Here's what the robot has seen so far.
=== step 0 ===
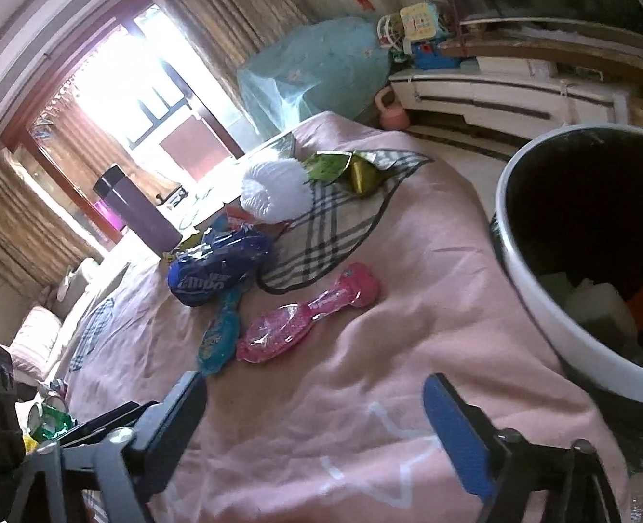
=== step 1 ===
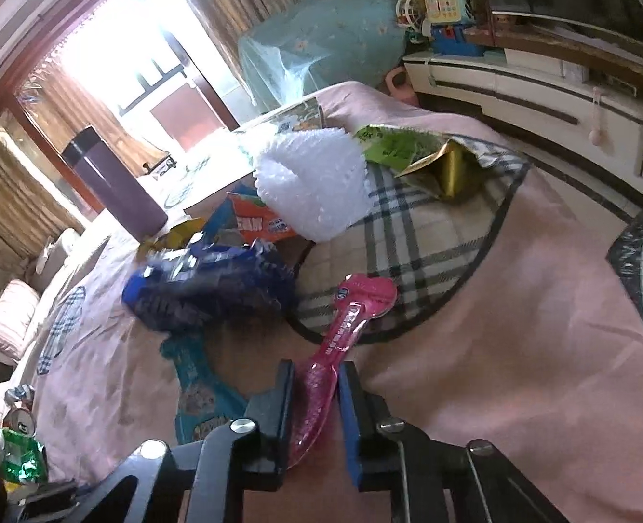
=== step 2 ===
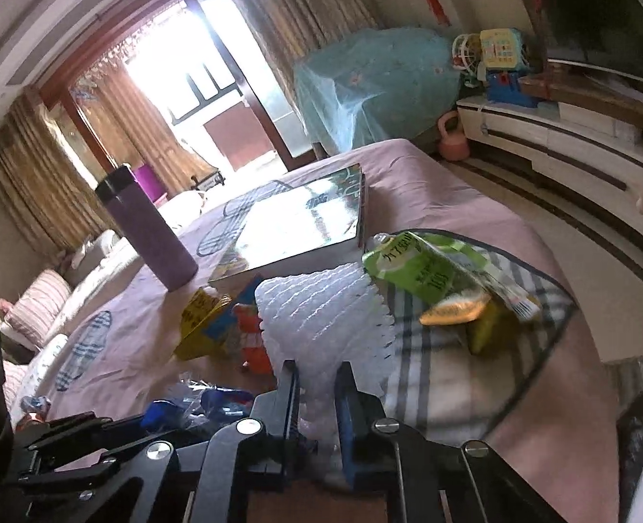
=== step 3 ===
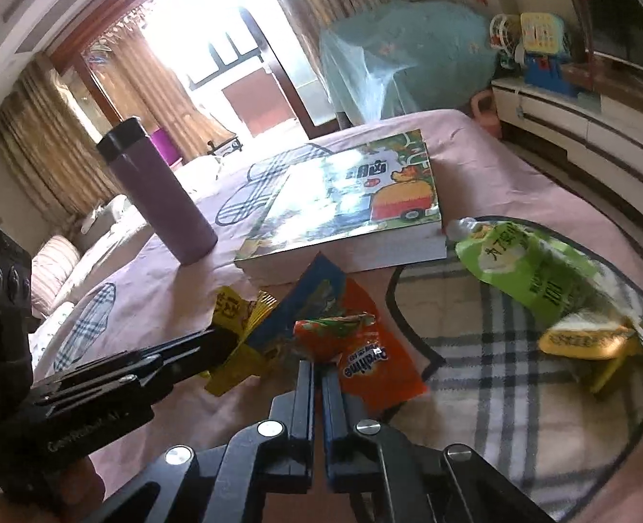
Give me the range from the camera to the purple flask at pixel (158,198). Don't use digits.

thirty centimetres

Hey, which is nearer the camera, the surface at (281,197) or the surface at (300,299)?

the surface at (300,299)

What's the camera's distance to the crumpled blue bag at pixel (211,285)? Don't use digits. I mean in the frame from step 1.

fifteen centimetres

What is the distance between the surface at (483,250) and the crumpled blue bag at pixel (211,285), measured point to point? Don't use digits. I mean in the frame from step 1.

fourteen centimetres

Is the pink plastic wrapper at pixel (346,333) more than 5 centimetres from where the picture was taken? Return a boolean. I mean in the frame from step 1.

true

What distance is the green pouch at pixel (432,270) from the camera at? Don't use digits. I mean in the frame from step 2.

seventeen centimetres

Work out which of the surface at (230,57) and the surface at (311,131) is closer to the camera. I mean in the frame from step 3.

the surface at (311,131)

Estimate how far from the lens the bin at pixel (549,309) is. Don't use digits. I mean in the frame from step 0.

nine centimetres

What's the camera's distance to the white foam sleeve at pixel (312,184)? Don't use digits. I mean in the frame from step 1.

seventeen centimetres

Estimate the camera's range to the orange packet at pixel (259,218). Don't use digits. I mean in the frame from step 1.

nineteen centimetres

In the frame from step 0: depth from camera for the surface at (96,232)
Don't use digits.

two hundred ten centimetres

